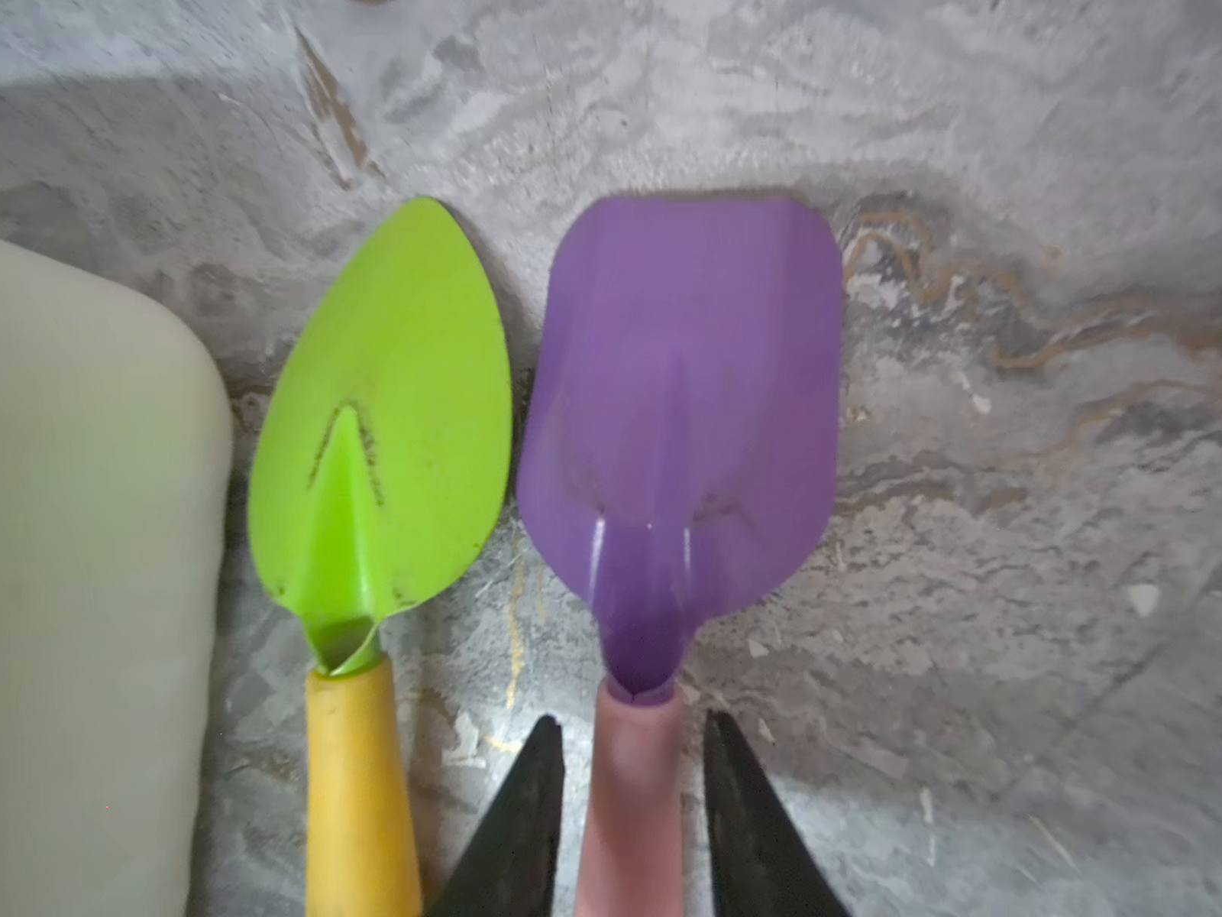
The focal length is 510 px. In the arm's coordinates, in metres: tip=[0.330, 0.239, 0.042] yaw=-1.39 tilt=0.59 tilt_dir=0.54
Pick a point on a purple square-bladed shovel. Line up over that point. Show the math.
Purple square-bladed shovel: at (681, 380)
Going straight down, the gripper lands at: (642, 745)
Offset right in the image ~ 0.008 m
Offset up in the image ~ 0.064 m
Image right, in the arm's axes = (cos(yaw), sin(yaw)) = (cos(-1.39), sin(-1.39)) = (0.180, -0.984)
Image up, in the arm's axes = (-sin(yaw), cos(yaw)) = (0.984, 0.180)
Move = offset right * image right + offset up * image up = 0.008 * (0.180, -0.984) + 0.064 * (0.984, 0.180) = (0.064, 0.004) m
Goal = tip + move = (0.330, 0.239) + (0.064, 0.004) = (0.394, 0.243) m
Distance to move = sqrt(0.064**2 + 0.004**2) = 0.064 m
Lined up already (within 0.02 m)? 0.064 >= 0.02, so no
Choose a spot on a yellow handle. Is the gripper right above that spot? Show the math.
Yellow handle: at (356, 788)
Going straight down, the gripper lands at: (642, 745)
Offset right in the image ~ -0.062 m
Offset up in the image ~ -0.015 m
Image right, in the arm's axes = (cos(yaw), sin(yaw)) = (cos(-1.39), sin(-1.39)) = (0.180, -0.984)
Image up, in the arm's axes = (-sin(yaw), cos(yaw)) = (0.984, 0.180)
Move = offset right * image right + offset up * image up = -0.062 * (0.180, -0.984) + (-0.015) * (0.984, 0.180) = (-0.026, 0.058) m
Goal = tip + move = (0.330, 0.239) + (-0.026, 0.058) = (0.304, 0.297) m
Distance to move = sqrt((-0.026)**2 + 0.058**2) = 0.064 m
Lined up (within 0.02 m)? 0.064 >= 0.02, so no
